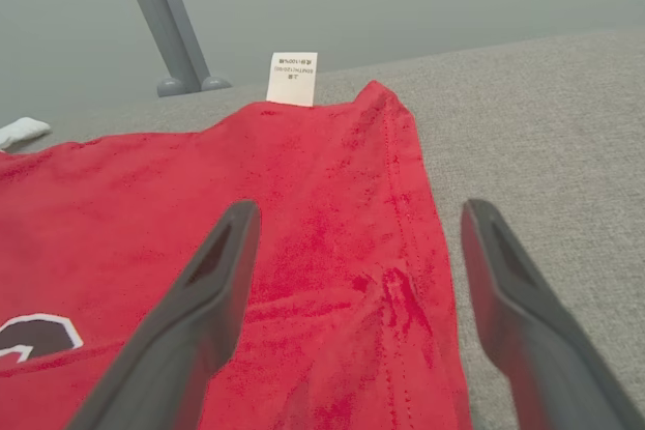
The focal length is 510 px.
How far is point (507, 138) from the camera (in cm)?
25.3
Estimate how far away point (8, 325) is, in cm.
19.5
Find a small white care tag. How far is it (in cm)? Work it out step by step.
Pixel: (291, 79)
Opposite edges: (289, 104), (293, 52)
Apparent size = sqrt((293 - 289)^2 + (104 - 52)^2) = 52 px
Real size ≈ 3.0 cm
Distance from the camera = focal length * real size / apparent size = 510 * 3.0 / 52 = 29.4 cm
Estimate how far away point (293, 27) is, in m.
0.617
